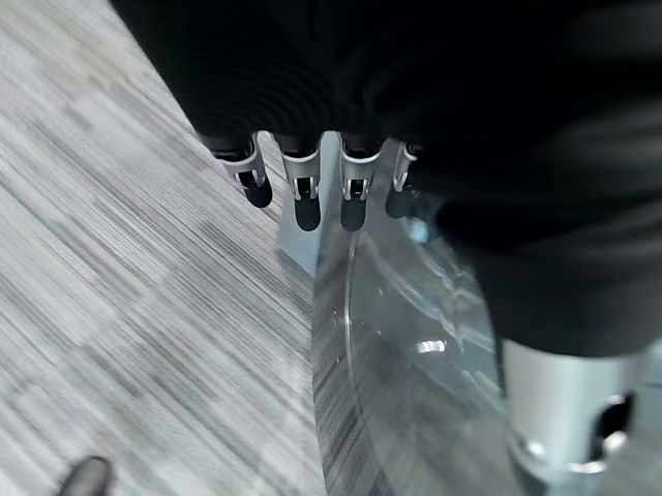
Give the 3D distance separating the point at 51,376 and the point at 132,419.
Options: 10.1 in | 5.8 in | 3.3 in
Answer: 5.8 in
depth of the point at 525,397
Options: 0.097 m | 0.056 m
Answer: 0.097 m
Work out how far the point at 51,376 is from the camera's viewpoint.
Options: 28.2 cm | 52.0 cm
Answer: 52.0 cm
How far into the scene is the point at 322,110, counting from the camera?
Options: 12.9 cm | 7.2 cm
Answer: 7.2 cm
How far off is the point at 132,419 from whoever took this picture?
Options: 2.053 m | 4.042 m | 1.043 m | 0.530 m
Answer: 0.530 m
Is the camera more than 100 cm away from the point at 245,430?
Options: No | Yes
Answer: No
